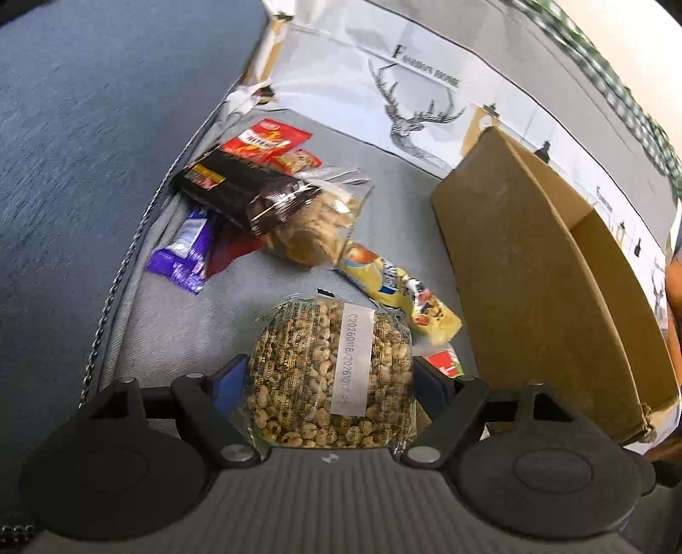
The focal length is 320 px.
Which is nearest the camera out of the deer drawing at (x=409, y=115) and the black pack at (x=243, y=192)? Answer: The black pack
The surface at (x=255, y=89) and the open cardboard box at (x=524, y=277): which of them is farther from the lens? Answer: The surface at (x=255, y=89)
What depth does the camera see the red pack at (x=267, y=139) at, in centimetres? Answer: 31 centimetres
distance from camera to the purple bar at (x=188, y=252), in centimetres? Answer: 18 centimetres
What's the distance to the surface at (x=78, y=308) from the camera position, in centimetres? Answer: 10 centimetres
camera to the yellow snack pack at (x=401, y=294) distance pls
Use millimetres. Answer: 237 millimetres
